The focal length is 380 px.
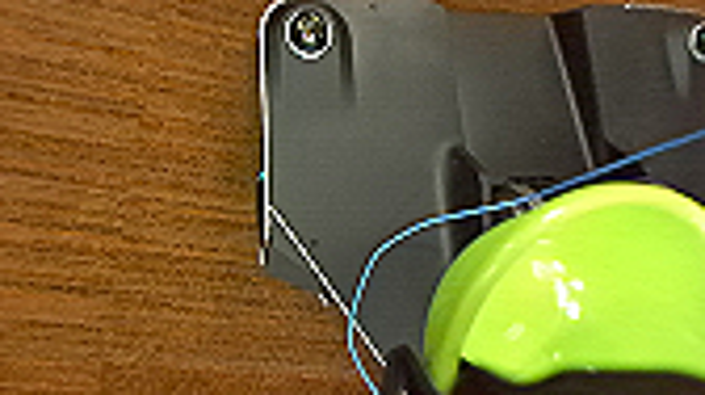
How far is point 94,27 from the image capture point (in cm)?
64.9

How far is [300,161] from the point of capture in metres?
0.41

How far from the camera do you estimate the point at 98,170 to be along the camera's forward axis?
0.66m

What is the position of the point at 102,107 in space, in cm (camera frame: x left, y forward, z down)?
(42.4, 64.8, -15.4)

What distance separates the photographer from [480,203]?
1.343 ft

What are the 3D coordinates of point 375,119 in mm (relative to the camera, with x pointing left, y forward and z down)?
(-26, 434, -88)

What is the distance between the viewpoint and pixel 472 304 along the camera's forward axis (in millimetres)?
157

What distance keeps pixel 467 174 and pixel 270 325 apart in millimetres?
463

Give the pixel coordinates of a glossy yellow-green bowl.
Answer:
(572,287)

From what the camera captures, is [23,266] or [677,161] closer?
[677,161]

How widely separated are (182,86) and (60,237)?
0.32 metres

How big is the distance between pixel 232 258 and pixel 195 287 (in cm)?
8.3

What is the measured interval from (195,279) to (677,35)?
32.91 inches

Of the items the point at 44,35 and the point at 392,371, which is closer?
the point at 392,371

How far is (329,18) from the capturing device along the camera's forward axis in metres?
0.44

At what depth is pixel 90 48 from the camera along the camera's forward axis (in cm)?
64.8

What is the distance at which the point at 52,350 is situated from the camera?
2.046ft
